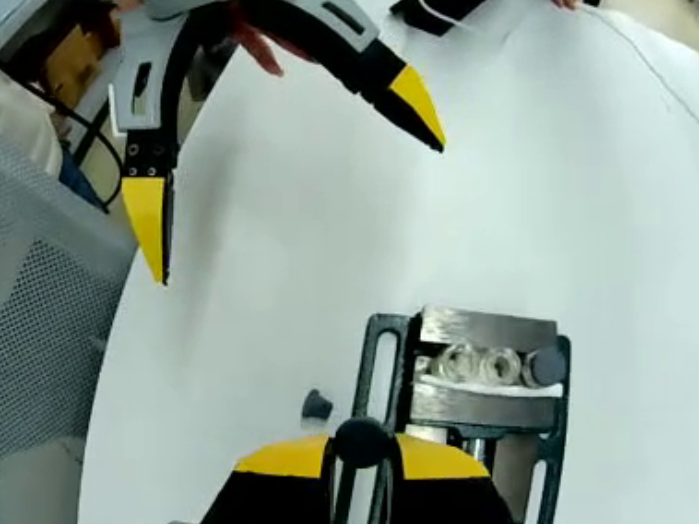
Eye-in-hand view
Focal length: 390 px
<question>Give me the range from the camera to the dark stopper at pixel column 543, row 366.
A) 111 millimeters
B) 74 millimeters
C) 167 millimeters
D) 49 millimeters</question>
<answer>C) 167 millimeters</answer>
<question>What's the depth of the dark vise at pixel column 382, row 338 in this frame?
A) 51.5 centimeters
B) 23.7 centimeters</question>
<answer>B) 23.7 centimeters</answer>
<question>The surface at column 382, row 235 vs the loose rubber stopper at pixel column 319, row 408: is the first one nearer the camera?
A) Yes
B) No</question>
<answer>B) No</answer>
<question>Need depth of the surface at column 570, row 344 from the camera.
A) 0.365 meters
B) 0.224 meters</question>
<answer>B) 0.224 meters</answer>
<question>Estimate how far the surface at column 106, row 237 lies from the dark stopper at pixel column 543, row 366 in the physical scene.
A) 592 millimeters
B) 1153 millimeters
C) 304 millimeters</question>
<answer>C) 304 millimeters</answer>
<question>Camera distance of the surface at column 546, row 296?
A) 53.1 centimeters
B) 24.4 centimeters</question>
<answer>B) 24.4 centimeters</answer>
